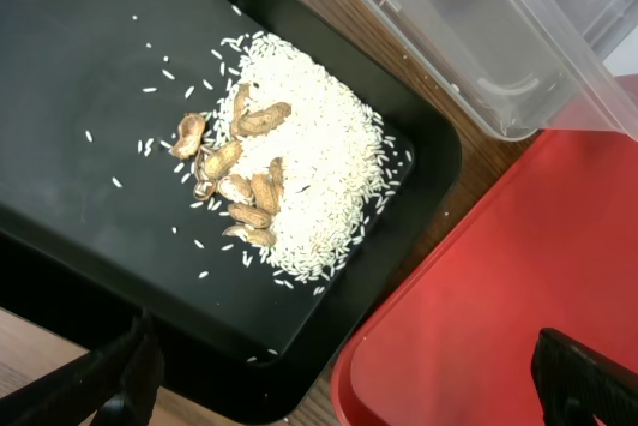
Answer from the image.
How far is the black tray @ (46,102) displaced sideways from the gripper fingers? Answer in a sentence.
The side-to-side move that centers the gripper on the black tray @ (46,102) is 15.0 centimetres to the left.

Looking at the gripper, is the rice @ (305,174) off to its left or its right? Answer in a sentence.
Compared with the jaws, the rice @ (305,174) is off to the left.

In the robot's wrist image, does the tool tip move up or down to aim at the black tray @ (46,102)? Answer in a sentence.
In this camera frame, the fingers aim at the black tray @ (46,102) once they move up.

